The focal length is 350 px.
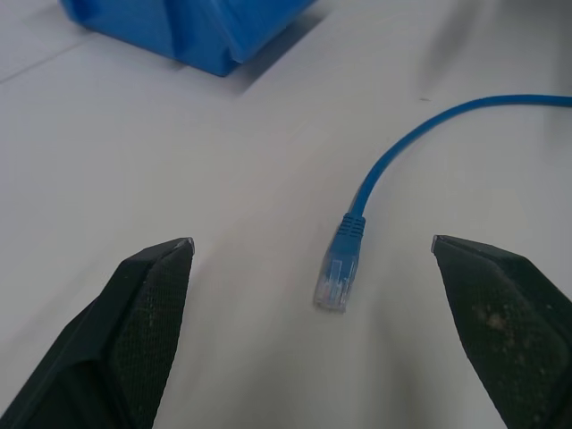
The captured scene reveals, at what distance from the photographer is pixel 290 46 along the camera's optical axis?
0.813 ft

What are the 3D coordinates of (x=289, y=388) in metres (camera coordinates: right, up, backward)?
(0.001, -0.057, -0.115)

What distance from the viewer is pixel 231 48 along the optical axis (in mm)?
199

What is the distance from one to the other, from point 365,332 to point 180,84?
0.581 ft

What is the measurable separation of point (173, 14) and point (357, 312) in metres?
0.196

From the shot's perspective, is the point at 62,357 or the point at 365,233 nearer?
the point at 62,357

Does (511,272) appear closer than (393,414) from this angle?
Yes

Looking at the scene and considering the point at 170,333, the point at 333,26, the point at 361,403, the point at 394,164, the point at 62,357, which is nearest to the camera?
the point at 62,357

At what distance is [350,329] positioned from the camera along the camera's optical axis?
12.8 centimetres

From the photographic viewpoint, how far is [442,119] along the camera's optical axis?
19.9cm

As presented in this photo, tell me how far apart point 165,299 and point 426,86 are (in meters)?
0.207

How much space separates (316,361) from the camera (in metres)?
0.122

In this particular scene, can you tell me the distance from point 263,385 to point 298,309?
0.030m

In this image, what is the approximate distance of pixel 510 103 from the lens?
211mm

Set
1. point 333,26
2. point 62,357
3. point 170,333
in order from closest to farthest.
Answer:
point 62,357 < point 170,333 < point 333,26

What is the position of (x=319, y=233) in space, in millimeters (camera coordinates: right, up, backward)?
(14, -8, -151)

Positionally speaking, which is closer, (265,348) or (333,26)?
(265,348)

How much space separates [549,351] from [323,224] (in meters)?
0.101

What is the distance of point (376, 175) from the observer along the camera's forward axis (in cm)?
16.7

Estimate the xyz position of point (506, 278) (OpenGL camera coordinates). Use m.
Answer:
(0.044, -0.013, -0.069)

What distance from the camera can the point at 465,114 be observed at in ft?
0.668

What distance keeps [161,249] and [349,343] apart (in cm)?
7.6

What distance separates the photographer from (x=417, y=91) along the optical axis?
0.215 metres
